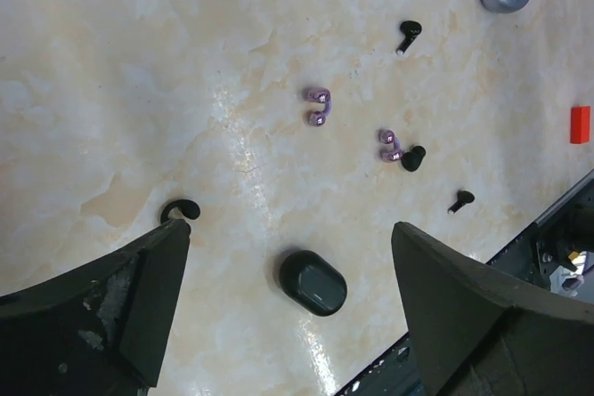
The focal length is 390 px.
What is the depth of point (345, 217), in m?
0.34
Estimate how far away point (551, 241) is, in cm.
51.6
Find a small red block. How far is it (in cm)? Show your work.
Position in the image: (581, 111)
Edge pixels: (579, 143), (581, 107)
Apparent size = √((581 − 579)² + (143 − 107)²) = 36 px
Real size ≈ 5.0 cm
Distance from the camera = focal length × real size ÷ apparent size = 390 × 5.0 ÷ 36 = 54.2 cm
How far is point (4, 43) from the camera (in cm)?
20.0
